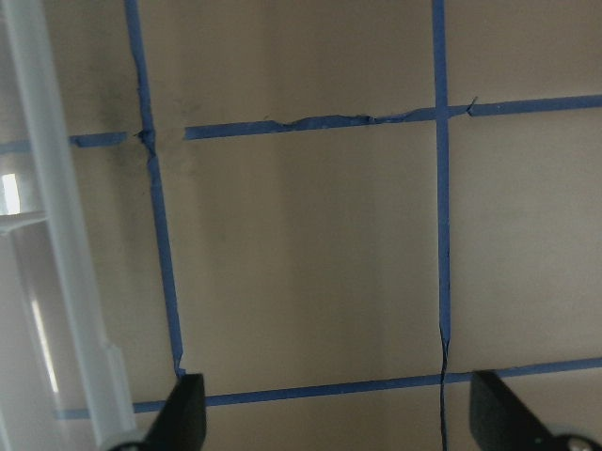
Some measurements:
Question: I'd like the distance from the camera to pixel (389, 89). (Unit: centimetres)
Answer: 34.9 cm

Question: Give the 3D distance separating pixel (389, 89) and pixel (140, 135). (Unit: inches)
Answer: 8.0 in

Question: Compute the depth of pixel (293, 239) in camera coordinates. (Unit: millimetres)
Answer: 369 mm

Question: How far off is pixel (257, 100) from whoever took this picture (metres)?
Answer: 0.347 m

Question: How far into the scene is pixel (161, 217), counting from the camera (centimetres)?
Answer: 36.1 cm

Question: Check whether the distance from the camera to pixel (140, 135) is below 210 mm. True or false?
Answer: false

